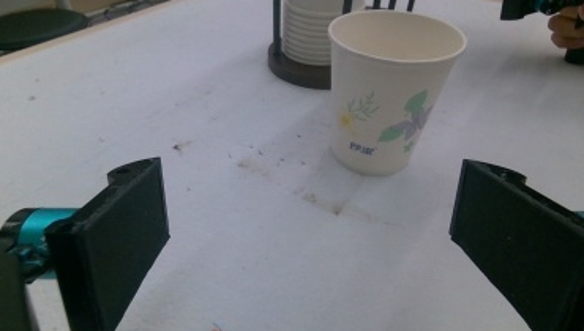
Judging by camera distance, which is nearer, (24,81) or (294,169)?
(294,169)

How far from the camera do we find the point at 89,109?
0.27 m

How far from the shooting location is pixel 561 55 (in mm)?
367

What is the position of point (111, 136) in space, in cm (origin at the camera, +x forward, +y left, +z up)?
(24.3, 13.2, 2.1)

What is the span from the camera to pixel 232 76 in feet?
1.04

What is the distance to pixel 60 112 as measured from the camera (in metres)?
0.27

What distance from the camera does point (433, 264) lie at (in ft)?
0.56

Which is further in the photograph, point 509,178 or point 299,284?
point 299,284

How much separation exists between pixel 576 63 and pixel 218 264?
399mm

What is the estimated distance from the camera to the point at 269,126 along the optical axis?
0.26 metres

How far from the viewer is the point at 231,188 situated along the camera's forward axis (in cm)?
20.7

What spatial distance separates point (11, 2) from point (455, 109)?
1.86m

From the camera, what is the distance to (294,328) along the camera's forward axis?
0.14m

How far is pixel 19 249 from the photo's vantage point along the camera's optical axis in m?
0.07

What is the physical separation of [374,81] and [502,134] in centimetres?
14.4

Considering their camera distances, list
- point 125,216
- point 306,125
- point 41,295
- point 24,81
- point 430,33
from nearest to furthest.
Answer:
point 125,216, point 41,295, point 430,33, point 306,125, point 24,81

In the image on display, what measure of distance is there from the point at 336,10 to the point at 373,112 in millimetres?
130

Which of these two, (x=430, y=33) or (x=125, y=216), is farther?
(x=430, y=33)

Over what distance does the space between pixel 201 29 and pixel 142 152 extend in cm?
23.2

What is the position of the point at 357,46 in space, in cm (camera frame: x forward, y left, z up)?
(21.5, -4.0, 7.4)

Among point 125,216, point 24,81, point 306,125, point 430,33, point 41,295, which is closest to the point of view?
point 125,216

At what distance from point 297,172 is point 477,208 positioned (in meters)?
0.14

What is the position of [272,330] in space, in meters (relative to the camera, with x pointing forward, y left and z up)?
(0.144, 0.009, -0.071)
